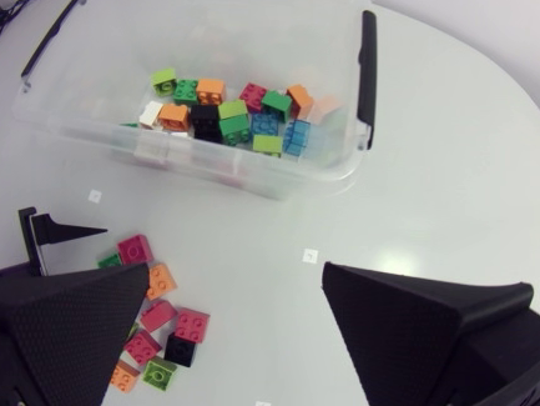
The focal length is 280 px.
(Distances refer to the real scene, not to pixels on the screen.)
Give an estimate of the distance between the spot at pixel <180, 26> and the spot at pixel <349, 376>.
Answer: 45.1 cm
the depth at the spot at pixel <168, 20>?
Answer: 25.0 cm
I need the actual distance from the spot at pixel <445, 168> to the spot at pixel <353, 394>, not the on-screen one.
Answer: 32.2 cm
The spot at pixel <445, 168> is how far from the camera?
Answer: 34.5 cm
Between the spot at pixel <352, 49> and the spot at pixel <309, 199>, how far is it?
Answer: 18.2 cm
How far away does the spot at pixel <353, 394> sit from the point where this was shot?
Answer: 28.5 cm
